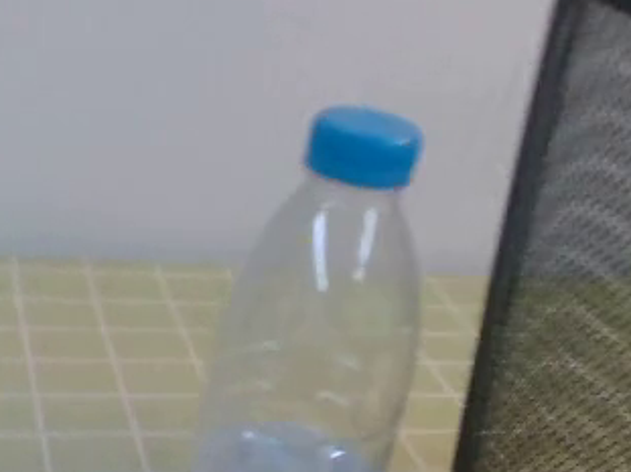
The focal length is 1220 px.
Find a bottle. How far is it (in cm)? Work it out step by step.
Pixel: (313, 365)
Opposite edges: (202, 413), (385, 461)
Size in pixels = sqrt((385 - 202)^2 + (461 - 413)^2) = 189 px
Physical size ≈ 5.8 cm
Depth = focal length * physical size / size in pixels = 1220 * 5.8 / 189 = 37.4 cm
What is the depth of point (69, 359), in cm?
66.7
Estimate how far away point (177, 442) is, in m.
0.604
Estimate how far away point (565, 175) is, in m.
0.393
